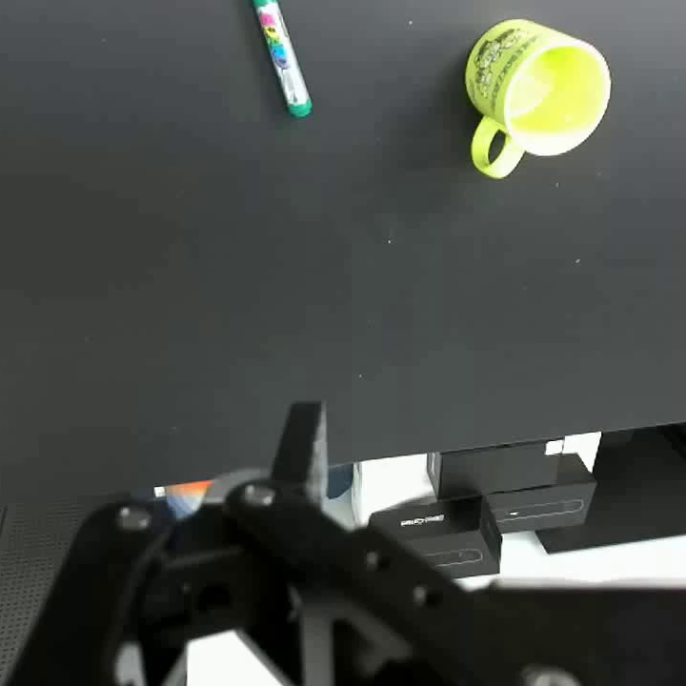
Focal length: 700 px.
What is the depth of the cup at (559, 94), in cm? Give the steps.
Physical size ~ 10.9 cm
Endpoints: (472, 101), (610, 90)
Size in the image = sqrt((610 - 472)**2 + (101 - 90)**2) = 138 px
Depth = focal length * physical size / size in the image = 700 * 10.9 / 138 = 55.3 cm
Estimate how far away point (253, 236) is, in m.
0.640
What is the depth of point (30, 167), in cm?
56.1
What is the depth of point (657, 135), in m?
0.687
